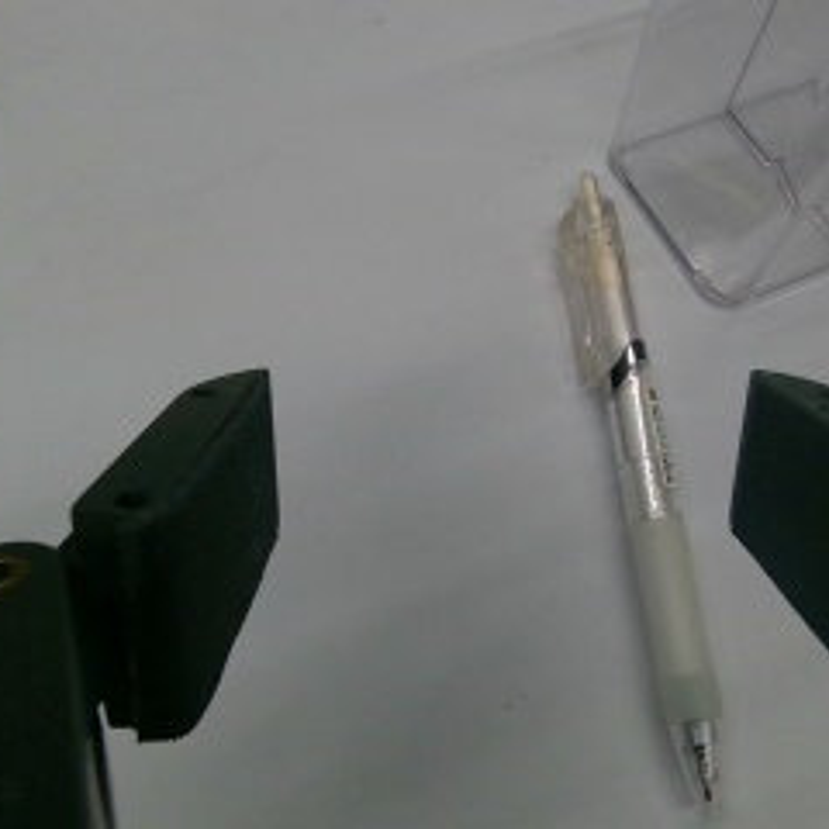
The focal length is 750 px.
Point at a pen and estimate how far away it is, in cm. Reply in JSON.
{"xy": [633, 450], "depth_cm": 16.7}
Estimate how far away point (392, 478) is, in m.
0.168
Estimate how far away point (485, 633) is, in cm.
15.4
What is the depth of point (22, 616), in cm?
6.4
